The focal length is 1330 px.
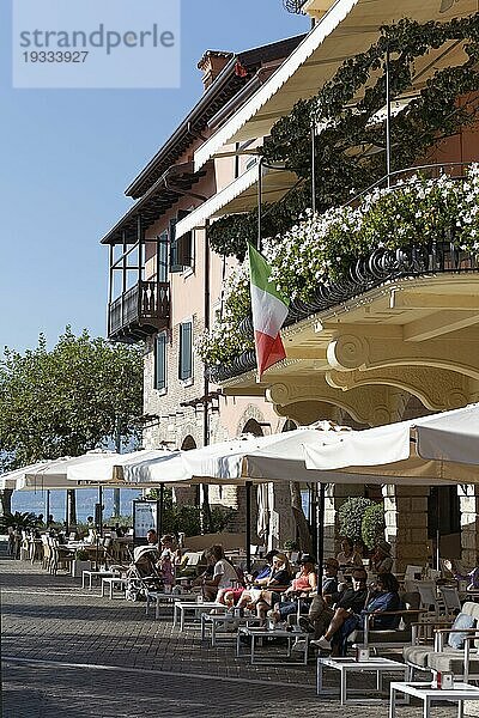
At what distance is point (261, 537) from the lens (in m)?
32.9

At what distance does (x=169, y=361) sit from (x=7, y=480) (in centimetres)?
650

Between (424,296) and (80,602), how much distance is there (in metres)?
12.2

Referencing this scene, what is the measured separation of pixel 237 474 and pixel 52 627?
492 cm

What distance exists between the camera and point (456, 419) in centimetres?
1002

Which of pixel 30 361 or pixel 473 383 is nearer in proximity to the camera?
pixel 473 383

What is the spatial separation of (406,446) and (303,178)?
10410mm

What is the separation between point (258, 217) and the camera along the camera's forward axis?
2120 cm

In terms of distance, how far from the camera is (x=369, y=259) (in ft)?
47.7

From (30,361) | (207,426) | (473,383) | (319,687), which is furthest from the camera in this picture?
(30,361)

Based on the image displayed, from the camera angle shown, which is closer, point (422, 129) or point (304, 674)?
point (304, 674)

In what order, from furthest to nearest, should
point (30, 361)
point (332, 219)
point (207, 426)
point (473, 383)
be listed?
1. point (30, 361)
2. point (207, 426)
3. point (473, 383)
4. point (332, 219)

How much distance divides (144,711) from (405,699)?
256 centimetres

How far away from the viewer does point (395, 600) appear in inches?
567

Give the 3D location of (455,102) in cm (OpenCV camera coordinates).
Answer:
(278, -330, 1711)

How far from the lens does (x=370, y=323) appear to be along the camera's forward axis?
55.8ft

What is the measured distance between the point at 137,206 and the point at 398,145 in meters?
23.8

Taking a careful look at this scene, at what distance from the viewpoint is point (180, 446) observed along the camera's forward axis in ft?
127

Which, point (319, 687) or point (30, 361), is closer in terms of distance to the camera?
point (319, 687)

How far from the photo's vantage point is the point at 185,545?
29.3 m

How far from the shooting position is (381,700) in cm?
1211

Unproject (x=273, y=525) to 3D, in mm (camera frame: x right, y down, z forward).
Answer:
(808, 3956, 31547)

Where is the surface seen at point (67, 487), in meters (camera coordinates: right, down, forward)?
(-4.45, 3.34, 34.53)
